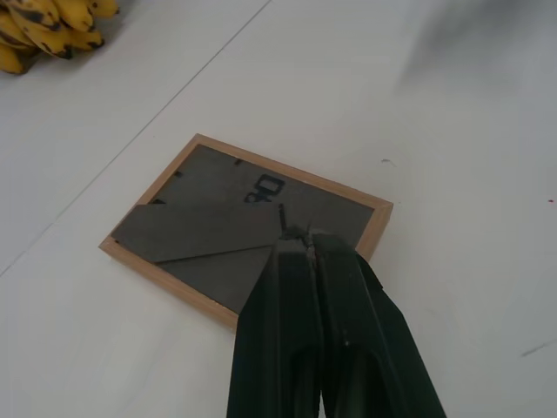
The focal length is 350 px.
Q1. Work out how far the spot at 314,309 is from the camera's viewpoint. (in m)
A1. 0.06 meters

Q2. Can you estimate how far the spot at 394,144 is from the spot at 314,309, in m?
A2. 0.23 meters

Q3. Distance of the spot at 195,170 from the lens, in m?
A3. 0.26 meters

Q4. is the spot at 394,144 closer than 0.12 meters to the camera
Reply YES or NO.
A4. NO

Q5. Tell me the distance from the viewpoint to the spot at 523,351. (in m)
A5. 0.18 meters

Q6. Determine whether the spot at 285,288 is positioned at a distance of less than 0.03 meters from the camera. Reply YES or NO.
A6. NO

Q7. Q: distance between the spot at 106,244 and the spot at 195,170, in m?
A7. 0.08 meters

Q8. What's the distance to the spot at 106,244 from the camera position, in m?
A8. 0.23 meters

